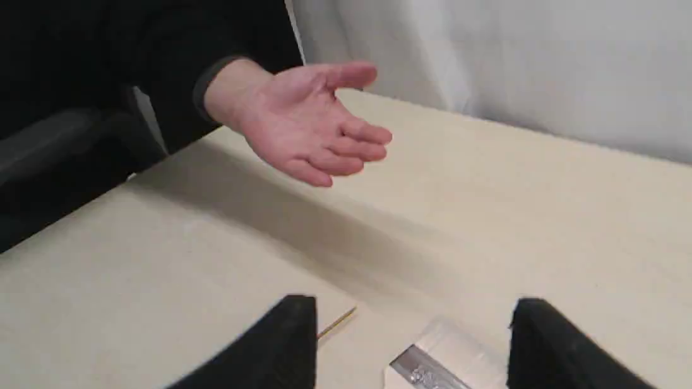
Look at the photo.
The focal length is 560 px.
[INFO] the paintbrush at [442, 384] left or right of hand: Right.
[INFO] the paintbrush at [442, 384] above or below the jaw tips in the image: Below.
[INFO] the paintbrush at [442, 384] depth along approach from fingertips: 0.272 m.
